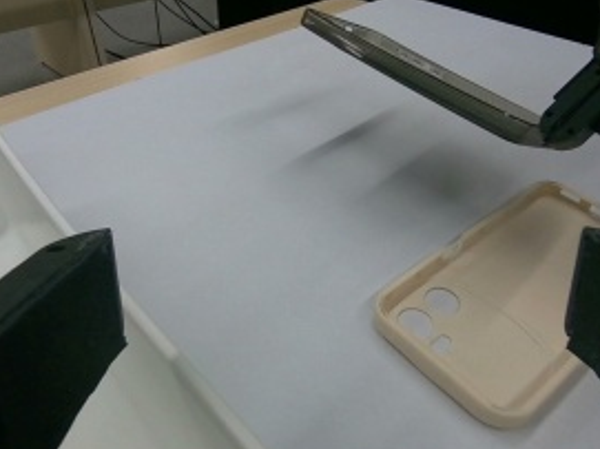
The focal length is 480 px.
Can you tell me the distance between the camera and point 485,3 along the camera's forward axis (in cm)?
111.8

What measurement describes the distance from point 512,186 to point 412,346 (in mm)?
162

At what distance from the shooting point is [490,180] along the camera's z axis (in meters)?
0.33

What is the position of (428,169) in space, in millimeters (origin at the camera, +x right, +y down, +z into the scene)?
(91, -39, 337)

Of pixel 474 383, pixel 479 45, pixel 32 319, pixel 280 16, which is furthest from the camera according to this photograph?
pixel 280 16

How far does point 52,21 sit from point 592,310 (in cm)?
176.6

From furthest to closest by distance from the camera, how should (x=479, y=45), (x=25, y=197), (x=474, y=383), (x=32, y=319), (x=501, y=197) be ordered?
(x=479, y=45)
(x=501, y=197)
(x=474, y=383)
(x=25, y=197)
(x=32, y=319)

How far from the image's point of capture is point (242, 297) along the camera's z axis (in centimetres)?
24.5

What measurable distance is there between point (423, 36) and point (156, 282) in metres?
0.42

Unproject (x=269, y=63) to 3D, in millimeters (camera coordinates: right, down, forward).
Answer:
(-30, -158, 467)

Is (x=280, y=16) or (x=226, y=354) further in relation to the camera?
(x=280, y=16)

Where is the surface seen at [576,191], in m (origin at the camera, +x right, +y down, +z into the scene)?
(0.180, -0.022, 0.307)

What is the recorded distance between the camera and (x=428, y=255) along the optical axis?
271 millimetres

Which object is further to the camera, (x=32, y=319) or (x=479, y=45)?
(x=479, y=45)

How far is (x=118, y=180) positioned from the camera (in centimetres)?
31.8

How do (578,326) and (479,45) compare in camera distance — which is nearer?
(578,326)

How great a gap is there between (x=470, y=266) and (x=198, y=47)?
1.363 ft

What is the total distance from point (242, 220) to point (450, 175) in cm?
14.8

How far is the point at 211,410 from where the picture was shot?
10.2 centimetres

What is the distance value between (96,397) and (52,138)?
0.23m

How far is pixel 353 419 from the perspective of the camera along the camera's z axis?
7.82 inches

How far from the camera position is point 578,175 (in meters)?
0.33

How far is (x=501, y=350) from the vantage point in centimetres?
22.4
